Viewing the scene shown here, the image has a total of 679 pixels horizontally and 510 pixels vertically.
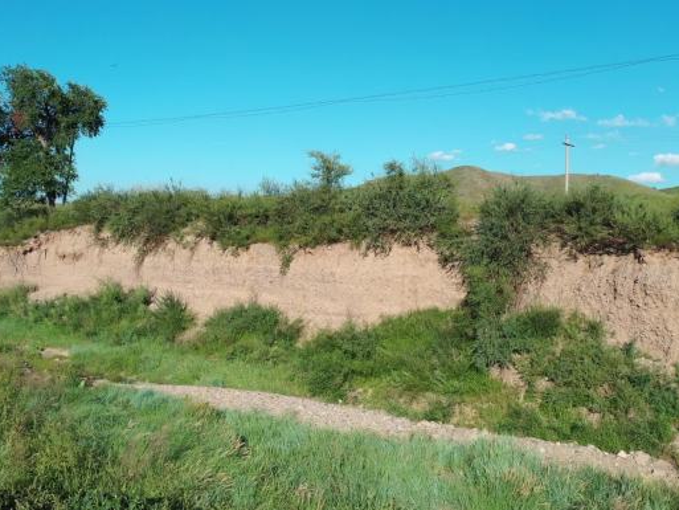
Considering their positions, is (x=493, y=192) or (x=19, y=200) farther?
(x=19, y=200)

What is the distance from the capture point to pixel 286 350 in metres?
13.2

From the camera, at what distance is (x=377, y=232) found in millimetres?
13546

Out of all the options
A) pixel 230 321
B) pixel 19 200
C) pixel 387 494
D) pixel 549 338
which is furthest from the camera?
pixel 19 200

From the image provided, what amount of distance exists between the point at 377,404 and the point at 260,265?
6.15 m

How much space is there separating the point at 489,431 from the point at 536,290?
3356mm

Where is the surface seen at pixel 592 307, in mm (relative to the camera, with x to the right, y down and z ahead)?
(4489, 939, 10252)

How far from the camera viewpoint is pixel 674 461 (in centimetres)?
744

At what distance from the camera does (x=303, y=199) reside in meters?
15.1

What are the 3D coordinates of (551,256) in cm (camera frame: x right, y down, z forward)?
(412, 2, 1123)

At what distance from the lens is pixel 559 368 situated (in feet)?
30.8

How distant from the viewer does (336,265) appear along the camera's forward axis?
1406 centimetres

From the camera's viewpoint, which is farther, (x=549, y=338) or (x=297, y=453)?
(x=549, y=338)

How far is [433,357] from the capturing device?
35.5 feet

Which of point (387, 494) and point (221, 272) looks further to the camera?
point (221, 272)

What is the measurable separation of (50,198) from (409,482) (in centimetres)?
2677

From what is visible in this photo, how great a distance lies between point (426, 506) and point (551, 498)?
3.77 ft

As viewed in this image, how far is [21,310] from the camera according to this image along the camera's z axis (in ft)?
61.2

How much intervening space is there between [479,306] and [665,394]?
143 inches

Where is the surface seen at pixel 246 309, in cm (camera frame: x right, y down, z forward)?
(-235, 138, 1468)

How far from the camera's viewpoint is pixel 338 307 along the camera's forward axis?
44.8ft

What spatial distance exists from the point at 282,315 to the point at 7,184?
18208 millimetres

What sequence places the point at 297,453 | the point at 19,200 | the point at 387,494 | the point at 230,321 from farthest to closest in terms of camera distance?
the point at 19,200 > the point at 230,321 > the point at 297,453 > the point at 387,494
